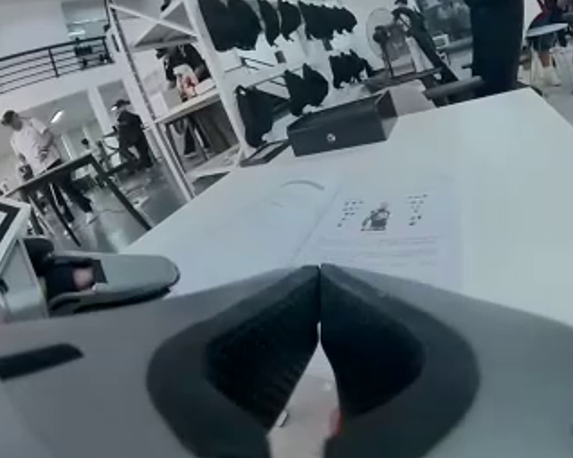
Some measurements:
Query: Camera distance of the book at (x=375, y=213)?
Result: 31.6 centimetres
Query: How far away from the viewer does point (x=449, y=71) sit?
Result: 108.5 centimetres
Query: Report the depth value at point (x=236, y=161).
Result: 115.4 centimetres
Query: Depth estimate for point (x=382, y=181), please.
Result: 38.3 centimetres
Query: I want to know how far the book at (x=375, y=213) is from point (x=348, y=71).
Result: 189.7 centimetres
Query: whether point (x=348, y=71) is farther from the viewer than point (x=233, y=15)
Result: Yep
Query: How far into the scene is point (x=411, y=161), counting from the camera?
Result: 39.4 centimetres
Query: 32 centimetres: is point (x=521, y=253) farther than that from the camera?
Result: Nope
